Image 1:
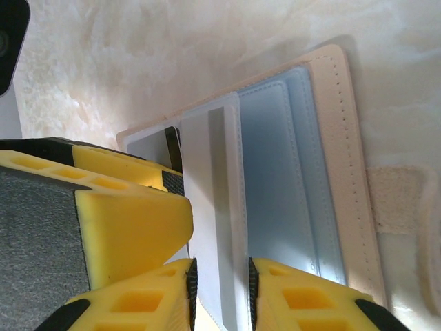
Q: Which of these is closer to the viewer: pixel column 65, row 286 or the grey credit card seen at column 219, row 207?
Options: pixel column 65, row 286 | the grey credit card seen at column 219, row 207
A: pixel column 65, row 286
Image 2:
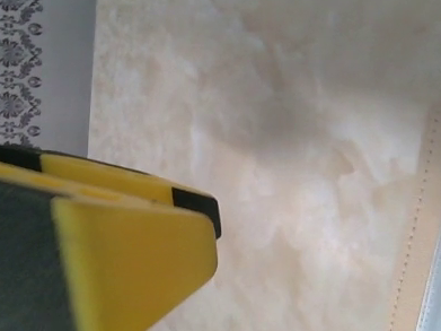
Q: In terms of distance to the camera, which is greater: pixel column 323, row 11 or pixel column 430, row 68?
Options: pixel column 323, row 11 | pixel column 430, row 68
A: pixel column 323, row 11
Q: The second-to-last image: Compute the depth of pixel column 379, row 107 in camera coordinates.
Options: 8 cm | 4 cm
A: 8 cm
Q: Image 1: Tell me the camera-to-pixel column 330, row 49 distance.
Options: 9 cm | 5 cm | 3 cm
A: 9 cm
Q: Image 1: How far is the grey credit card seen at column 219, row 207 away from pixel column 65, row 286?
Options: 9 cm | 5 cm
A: 5 cm
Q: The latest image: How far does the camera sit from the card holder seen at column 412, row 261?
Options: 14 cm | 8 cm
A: 14 cm
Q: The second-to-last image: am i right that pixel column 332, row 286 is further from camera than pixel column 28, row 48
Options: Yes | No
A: No
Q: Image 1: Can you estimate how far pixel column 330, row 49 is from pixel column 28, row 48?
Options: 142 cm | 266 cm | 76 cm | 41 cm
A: 41 cm
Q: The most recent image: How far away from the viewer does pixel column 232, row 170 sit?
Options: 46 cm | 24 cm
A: 24 cm
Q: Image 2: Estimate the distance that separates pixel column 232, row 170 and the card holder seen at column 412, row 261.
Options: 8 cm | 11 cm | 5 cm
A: 11 cm
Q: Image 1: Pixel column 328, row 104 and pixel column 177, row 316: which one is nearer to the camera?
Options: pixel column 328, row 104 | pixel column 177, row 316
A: pixel column 177, row 316
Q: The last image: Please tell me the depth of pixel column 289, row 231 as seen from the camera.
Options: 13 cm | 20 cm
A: 20 cm
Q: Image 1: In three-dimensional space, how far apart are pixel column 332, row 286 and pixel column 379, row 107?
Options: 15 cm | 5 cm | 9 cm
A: 5 cm
